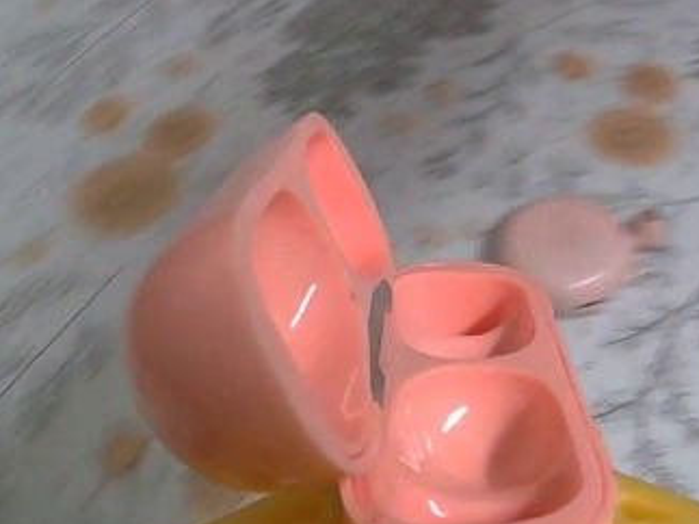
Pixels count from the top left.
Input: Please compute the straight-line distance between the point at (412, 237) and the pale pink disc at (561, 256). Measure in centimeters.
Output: About 6.5 cm apart.
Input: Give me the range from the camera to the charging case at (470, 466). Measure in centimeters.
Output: Depth: 7.2 cm.
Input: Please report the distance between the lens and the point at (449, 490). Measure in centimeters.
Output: The depth is 6.9 cm.
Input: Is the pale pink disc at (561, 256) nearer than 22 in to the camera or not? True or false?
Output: true
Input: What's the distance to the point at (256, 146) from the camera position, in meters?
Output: That's 0.380 m.
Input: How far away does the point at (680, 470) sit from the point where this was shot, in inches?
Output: The camera is 10.4 in from the point at (680, 470).
